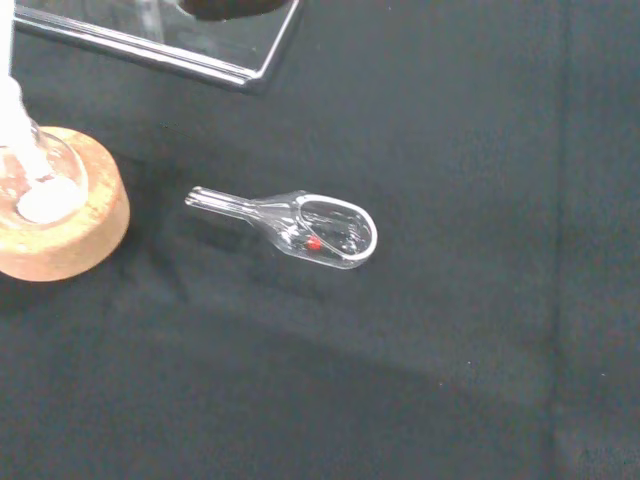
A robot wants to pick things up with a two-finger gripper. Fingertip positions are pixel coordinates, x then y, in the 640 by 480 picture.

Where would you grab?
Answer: [[266, 273], [318, 184]]

